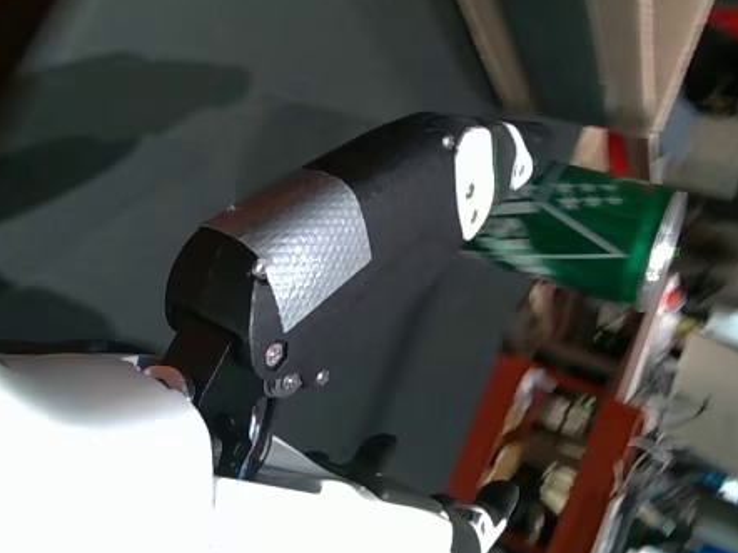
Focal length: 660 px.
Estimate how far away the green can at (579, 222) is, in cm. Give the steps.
Physical size ≈ 4.7 cm
Opposite edges: (564, 284), (592, 171)
Size in the image = √((592 - 564)² + (284 - 171)²) = 116 px
Depth = focal length × physical size / size in the image = 660 × 4.7 / 116 = 26.7 cm
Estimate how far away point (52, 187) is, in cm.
17.4
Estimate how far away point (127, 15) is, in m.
0.178
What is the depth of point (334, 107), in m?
0.270
